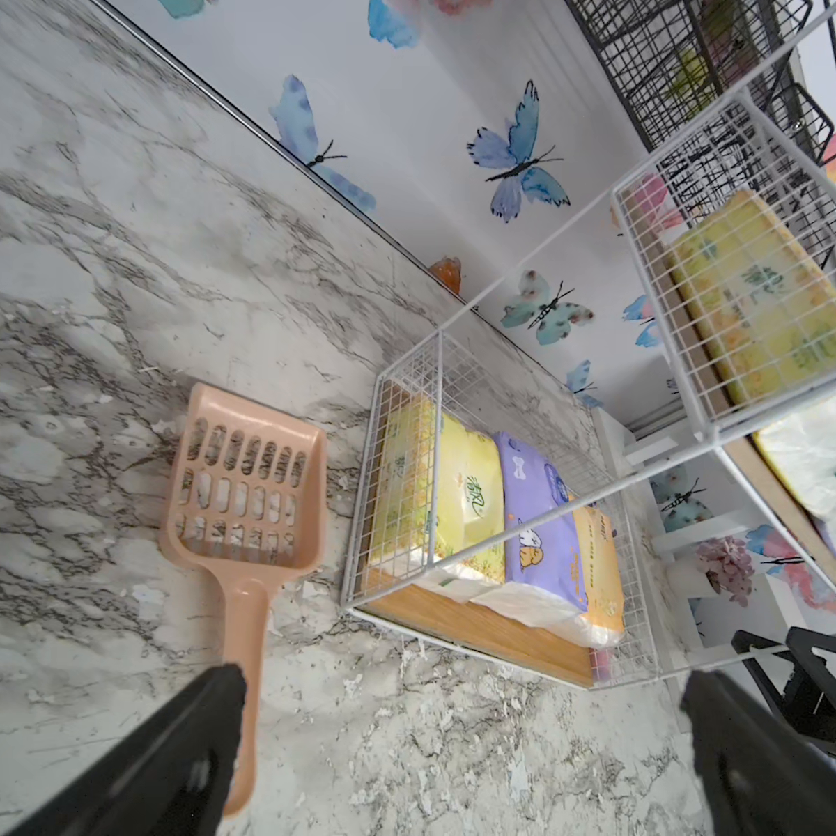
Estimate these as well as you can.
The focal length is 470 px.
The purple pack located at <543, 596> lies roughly 28.0 cm from the fingertips.
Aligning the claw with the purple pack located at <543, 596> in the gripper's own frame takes 6.1 cm right and 18.3 cm down.
